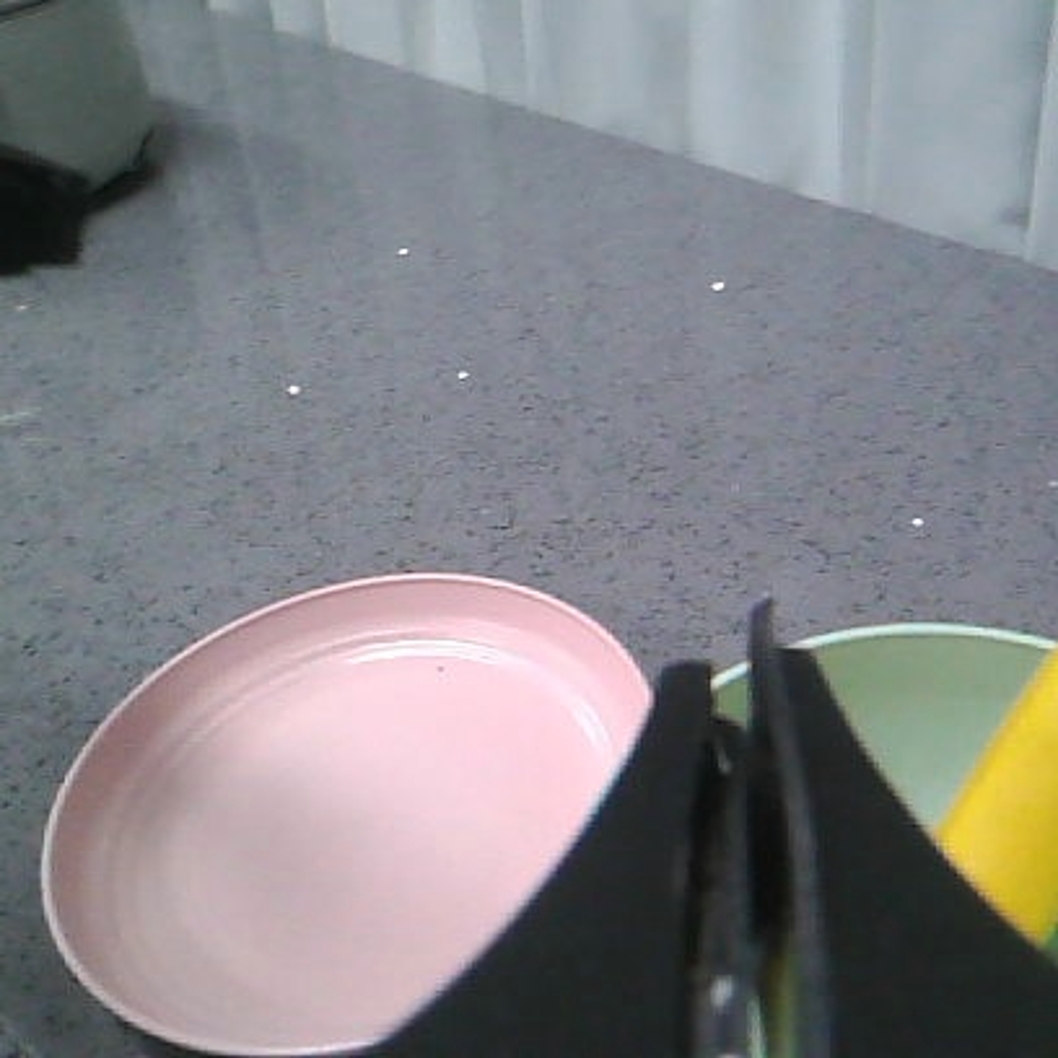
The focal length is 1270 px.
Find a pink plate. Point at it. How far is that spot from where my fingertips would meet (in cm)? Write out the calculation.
Where the fingertips would meet: pixel (751, 756), depth ≈ 11.7 cm
Pink plate: pixel (338, 792), depth ≈ 45.0 cm
Forward = object depth - fingertip depth = 45.0 - 11.7 = 33.3 cm
Right of the fingertips ≈ -13.6 cm
Down from the fingertips ≈ 10.4 cm
Total distance = √(forward² + right² + down²) = √(33.3² + (-13.6)² + 10.4²) = 37.4 cm
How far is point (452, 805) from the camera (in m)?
0.444
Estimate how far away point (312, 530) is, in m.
0.580
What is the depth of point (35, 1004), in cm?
39.0
